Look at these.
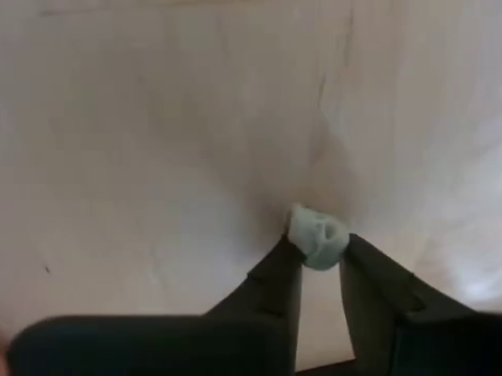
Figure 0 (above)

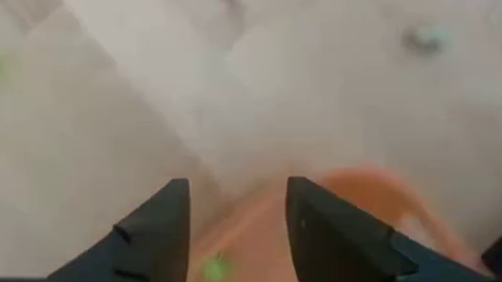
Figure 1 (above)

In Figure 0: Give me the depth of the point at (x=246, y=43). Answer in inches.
2.4
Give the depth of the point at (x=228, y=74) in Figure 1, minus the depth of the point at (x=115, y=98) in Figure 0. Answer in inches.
7.0
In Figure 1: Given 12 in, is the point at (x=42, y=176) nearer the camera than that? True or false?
true
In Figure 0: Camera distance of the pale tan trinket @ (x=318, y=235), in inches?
3.5
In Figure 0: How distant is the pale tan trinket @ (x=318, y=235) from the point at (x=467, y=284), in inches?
3.6
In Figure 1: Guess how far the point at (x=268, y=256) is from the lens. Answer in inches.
10.0
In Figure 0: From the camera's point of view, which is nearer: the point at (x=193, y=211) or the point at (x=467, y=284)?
point at (x=193, y=211)
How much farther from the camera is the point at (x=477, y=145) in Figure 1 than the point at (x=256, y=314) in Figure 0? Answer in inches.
9.1
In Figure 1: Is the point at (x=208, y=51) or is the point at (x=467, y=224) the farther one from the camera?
point at (x=467, y=224)
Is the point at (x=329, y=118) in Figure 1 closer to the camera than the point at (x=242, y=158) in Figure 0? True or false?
false
